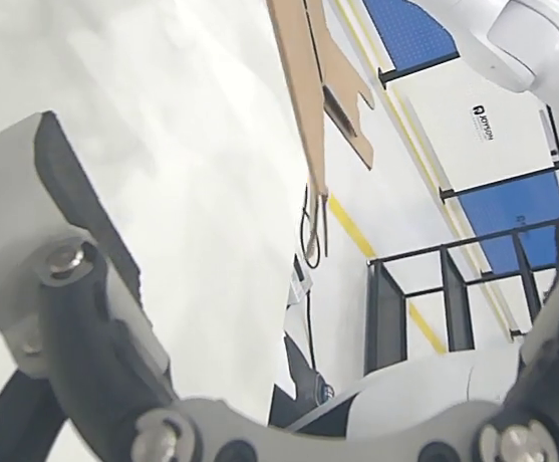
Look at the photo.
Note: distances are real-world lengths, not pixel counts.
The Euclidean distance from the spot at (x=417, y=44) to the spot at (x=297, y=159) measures 291.5 cm.
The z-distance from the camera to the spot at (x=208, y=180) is 49.3 cm.
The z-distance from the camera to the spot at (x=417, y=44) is 317.9 cm.
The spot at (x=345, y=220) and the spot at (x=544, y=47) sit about 192.5 cm from each other.
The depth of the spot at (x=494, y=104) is 342.9 cm.
